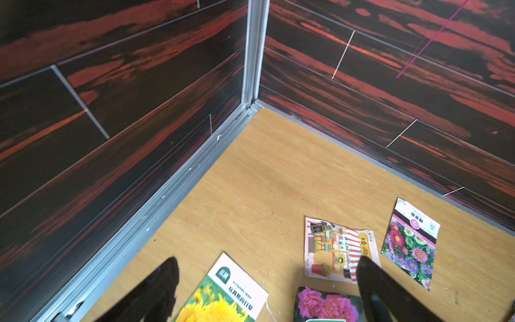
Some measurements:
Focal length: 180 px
From the jaws, how far left or right is the sunflower packet at x=223, y=295 in m? left: 0.074
how far forward along the approach axis is the sunflower packet at x=223, y=295 relative to the finger tips
Report lengths in m. Just the number. 0.129
To point directly at the sunflower packet at x=223, y=295, which way does the arm need to shift in the wrist camera view, upward or downward? down
